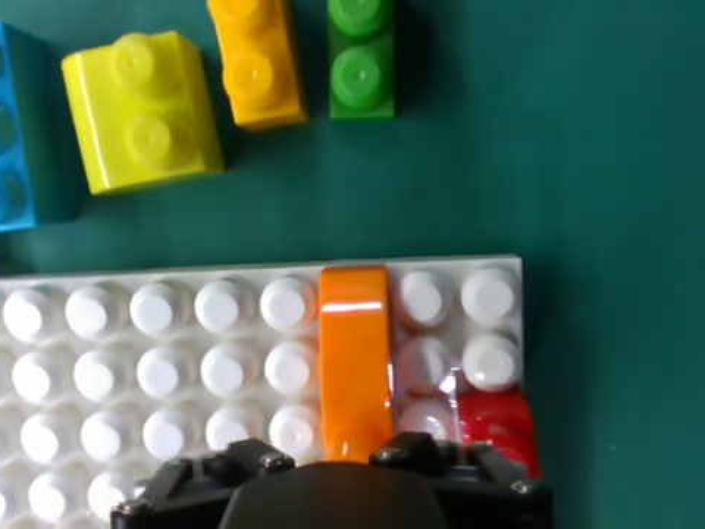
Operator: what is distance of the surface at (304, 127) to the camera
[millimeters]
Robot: 342 millimeters
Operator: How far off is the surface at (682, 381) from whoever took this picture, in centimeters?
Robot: 34.4 centimeters
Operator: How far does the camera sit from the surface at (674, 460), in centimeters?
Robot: 34.9 centimeters
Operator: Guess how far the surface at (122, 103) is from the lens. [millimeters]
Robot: 307 millimeters
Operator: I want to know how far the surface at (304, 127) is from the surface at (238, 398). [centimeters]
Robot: 14.2 centimeters
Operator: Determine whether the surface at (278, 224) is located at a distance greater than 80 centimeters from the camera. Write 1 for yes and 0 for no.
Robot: 0
